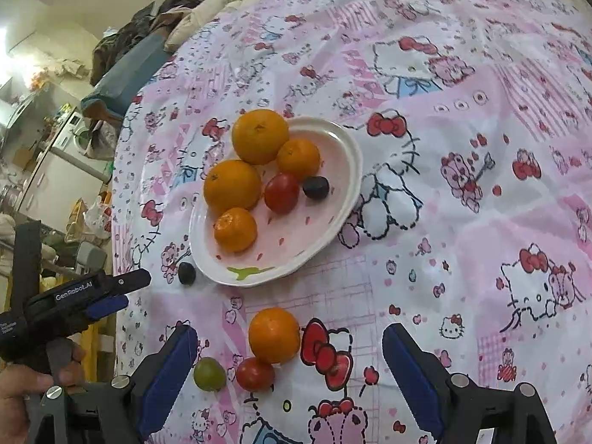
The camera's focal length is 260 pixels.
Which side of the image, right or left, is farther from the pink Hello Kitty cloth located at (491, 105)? left
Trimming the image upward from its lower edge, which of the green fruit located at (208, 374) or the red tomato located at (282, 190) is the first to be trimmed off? the green fruit
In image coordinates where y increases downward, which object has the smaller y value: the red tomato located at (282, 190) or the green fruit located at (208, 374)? the red tomato
